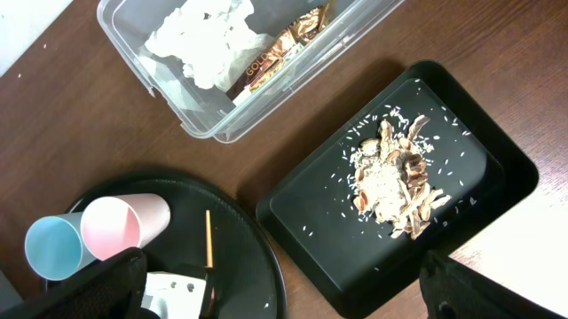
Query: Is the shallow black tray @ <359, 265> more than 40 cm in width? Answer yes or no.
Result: no
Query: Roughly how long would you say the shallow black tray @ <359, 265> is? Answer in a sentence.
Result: Measured end to end, the shallow black tray @ <359, 265> is approximately 27.7 cm.
